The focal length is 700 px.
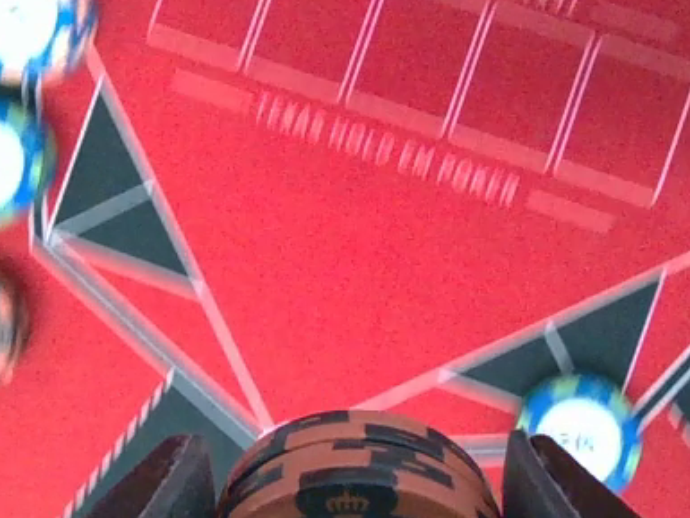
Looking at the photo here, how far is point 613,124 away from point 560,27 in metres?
0.038

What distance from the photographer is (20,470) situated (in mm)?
251

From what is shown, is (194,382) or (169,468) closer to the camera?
(169,468)

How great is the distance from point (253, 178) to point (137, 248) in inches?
1.89

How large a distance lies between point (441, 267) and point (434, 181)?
2.9 cm

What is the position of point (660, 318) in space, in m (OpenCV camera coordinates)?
(0.105, 0.020, 0.233)

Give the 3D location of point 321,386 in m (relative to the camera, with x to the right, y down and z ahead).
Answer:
(-0.008, 0.043, 0.242)

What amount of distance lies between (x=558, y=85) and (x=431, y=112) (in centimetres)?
4.4

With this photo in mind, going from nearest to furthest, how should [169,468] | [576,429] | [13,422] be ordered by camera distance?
[169,468], [576,429], [13,422]

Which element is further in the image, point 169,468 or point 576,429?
point 576,429

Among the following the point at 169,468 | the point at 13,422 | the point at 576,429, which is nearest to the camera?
the point at 169,468

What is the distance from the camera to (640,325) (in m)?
0.234

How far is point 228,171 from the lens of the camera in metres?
0.242

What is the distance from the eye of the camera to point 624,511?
6.9 cm

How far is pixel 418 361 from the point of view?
24.0 centimetres

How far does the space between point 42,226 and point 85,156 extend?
0.029 meters

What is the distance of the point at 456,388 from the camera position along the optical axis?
0.239 metres

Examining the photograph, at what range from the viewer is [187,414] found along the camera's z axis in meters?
0.246

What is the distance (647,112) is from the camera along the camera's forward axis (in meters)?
0.232

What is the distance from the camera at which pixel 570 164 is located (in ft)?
0.767

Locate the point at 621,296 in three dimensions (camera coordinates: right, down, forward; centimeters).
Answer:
(9.2, 1.2, 23.4)

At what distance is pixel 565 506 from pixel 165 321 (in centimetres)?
19.3

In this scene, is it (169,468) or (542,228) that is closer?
(169,468)
